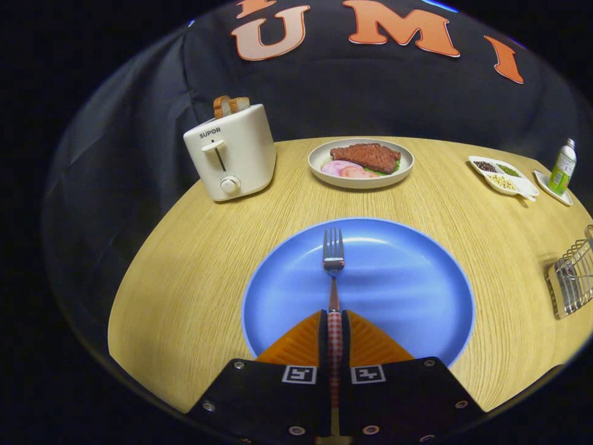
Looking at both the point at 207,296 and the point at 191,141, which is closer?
the point at 207,296

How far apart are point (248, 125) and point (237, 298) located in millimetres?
268

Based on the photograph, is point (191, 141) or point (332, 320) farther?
point (191, 141)

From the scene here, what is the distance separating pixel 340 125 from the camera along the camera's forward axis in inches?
22.77

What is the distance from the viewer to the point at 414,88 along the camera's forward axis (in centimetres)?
38.7

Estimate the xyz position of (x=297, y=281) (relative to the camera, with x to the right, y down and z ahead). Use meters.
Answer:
(-0.001, 0.065, 0.189)

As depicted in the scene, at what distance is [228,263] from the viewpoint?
0.241m

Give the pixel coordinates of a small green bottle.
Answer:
[562, 167]

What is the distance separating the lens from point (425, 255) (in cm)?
16.8

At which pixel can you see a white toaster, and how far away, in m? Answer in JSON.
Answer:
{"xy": [232, 154], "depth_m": 0.287}

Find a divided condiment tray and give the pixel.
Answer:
(503, 176)

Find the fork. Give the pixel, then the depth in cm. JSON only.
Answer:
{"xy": [333, 260], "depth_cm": 18.2}

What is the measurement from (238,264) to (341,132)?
0.577m

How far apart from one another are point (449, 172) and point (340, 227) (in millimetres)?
282

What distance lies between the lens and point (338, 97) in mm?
504

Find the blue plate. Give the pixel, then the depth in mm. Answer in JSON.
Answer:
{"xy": [416, 296], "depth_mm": 146}

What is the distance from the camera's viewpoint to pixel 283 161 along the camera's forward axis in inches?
18.03

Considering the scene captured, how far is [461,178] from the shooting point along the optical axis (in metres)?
0.274

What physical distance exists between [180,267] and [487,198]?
50.0cm

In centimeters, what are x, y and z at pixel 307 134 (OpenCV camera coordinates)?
(2.7, -35.2, 64.5)

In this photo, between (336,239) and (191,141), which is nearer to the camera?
(336,239)

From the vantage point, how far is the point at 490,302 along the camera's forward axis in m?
0.116

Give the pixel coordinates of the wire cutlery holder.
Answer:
(580, 272)
